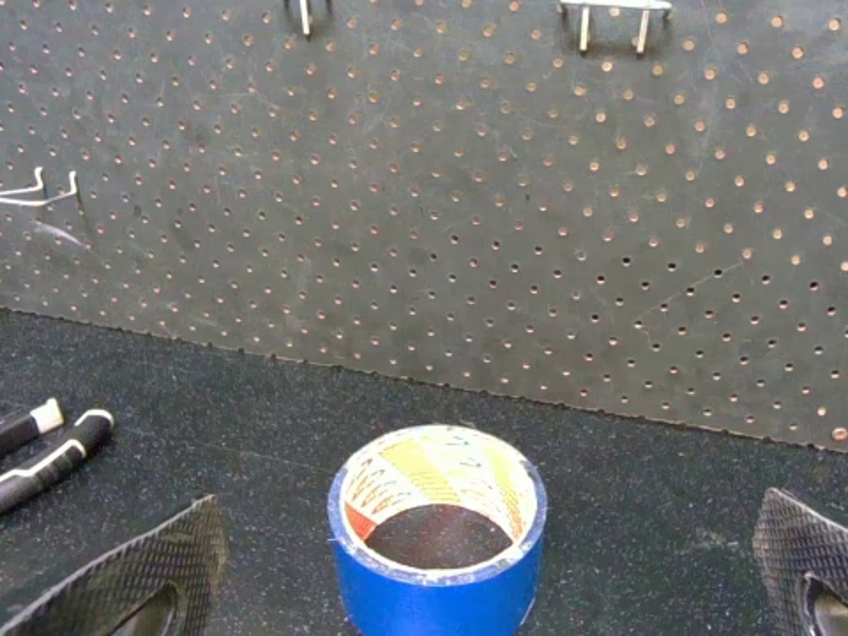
With the camera held level facing south, which way from centre lies the pegboard at (712, 232), east or west?
[a] west
[b] east
Answer: a
Of two statements, 'the pegboard at (712, 232) is left of the centre' and 'the pegboard at (712, 232) is right of the centre', which is false, the first or the second?
[a] the first
[b] the second
Answer: a
